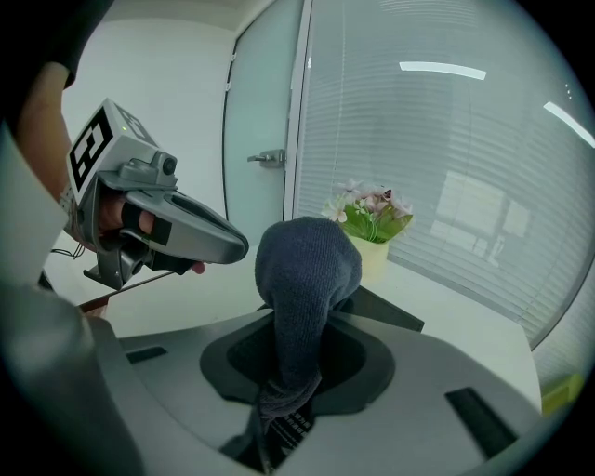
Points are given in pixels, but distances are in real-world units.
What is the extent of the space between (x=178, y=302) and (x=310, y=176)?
1.776 feet

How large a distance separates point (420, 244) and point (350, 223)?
0.734 ft

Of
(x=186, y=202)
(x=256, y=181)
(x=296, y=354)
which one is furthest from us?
(x=256, y=181)

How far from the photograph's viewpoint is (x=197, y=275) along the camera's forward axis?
0.824ft

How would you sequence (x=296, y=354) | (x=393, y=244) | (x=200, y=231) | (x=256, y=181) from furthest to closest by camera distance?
(x=256, y=181), (x=393, y=244), (x=200, y=231), (x=296, y=354)

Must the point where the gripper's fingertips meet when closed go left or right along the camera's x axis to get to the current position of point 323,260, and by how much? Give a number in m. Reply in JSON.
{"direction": "right", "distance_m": 0.021}

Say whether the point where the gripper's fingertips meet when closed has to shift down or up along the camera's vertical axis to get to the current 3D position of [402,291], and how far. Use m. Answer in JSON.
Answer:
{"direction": "down", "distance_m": 0.060}

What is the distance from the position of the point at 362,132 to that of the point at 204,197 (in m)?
1.307

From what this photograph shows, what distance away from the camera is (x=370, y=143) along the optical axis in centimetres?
32.9

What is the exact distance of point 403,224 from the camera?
9.54 inches

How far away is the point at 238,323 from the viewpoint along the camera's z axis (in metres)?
0.075

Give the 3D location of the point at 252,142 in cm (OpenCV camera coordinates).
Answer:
(-26.8, -55.6, 69.5)

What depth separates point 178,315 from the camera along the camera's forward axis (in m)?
0.164

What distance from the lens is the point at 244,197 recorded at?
92.6 centimetres

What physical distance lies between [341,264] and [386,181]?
373 millimetres

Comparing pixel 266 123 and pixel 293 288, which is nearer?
pixel 293 288

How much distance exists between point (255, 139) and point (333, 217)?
0.710 metres

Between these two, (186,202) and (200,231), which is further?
(186,202)

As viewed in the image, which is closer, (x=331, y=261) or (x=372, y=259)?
(x=331, y=261)

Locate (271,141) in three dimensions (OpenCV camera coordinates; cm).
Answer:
(-13.4, -46.4, 58.5)

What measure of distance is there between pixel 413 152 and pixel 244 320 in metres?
0.456

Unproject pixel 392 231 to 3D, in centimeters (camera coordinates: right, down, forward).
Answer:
(19.0, -1.5, 25.4)

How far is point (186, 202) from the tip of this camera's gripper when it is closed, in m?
0.145

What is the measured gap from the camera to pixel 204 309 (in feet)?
0.615

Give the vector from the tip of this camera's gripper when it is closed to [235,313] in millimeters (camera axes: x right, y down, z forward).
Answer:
(-91, 62, 85)

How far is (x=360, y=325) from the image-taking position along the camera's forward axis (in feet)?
0.223

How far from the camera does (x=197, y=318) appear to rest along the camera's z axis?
0.170 m
